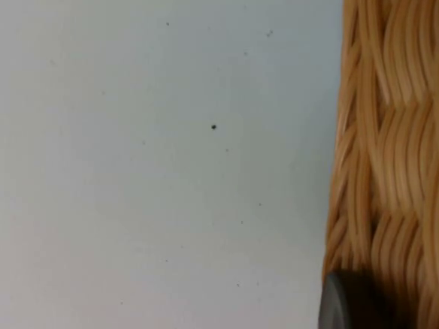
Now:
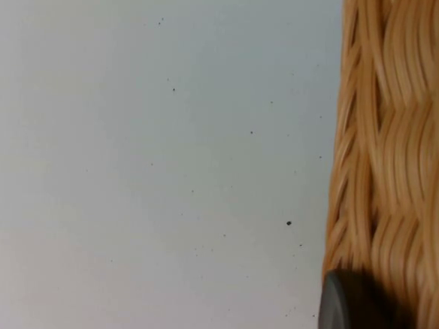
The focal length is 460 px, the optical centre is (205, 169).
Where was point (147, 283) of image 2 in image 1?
[58, 195]
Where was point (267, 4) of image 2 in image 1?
out of view
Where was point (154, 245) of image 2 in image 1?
[64, 154]
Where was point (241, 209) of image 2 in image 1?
[162, 111]
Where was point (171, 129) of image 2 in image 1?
[75, 21]
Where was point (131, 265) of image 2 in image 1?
[38, 176]
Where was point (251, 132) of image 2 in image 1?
[170, 25]
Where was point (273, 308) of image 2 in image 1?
[199, 213]
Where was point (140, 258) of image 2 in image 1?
[49, 168]
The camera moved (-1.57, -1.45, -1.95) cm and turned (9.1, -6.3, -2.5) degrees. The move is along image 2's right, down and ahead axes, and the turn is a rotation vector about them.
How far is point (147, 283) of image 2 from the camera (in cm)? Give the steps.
In image 1: (58, 195)
Lens distortion: small
With the camera's turn undone = (58, 195) rotated by (-9.1, 6.3, 2.5) degrees = (107, 262)
Disparity in x = 107 - 147 = -40 px
Pixels from centre = 107 - 205 = -98 px
Depth = (focal length * move right - pixels from centre * move ahead) / disparity = (460 * (-1.57) - (-98) * (-1.95)) / (-40) = (-722.2 - 191.1) / (-40) = -913.3 / (-40) = 22.8 cm
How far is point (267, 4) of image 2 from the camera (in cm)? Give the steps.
In image 1: out of view, so can't triangulate
Depth by eye ≈ 29.4 cm
